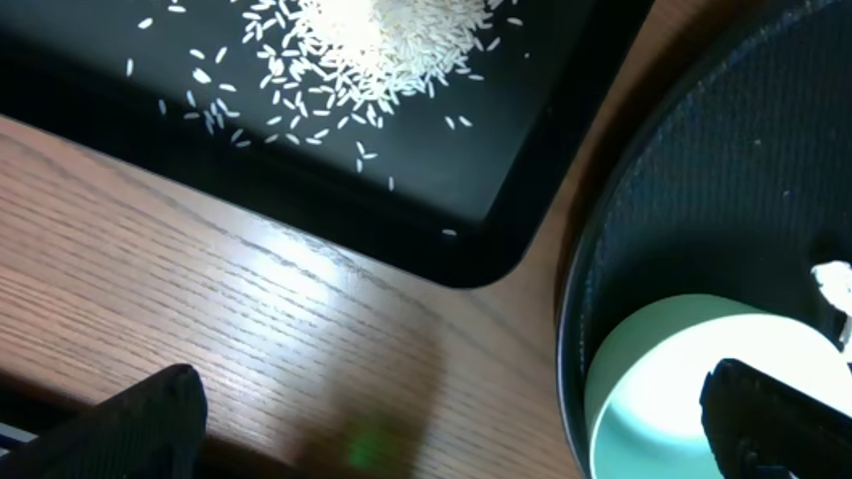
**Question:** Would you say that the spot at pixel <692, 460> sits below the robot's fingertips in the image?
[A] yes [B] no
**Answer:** [A] yes

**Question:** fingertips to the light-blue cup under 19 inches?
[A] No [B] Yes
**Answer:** [B] Yes

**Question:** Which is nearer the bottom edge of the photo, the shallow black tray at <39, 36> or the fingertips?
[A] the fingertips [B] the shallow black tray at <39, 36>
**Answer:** [A] the fingertips

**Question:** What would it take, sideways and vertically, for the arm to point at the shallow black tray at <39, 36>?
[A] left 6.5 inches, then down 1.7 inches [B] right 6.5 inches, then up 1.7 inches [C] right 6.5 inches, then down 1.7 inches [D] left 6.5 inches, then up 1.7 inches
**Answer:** [D] left 6.5 inches, then up 1.7 inches

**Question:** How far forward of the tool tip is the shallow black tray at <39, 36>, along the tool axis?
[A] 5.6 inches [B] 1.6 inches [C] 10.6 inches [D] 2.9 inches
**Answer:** [A] 5.6 inches

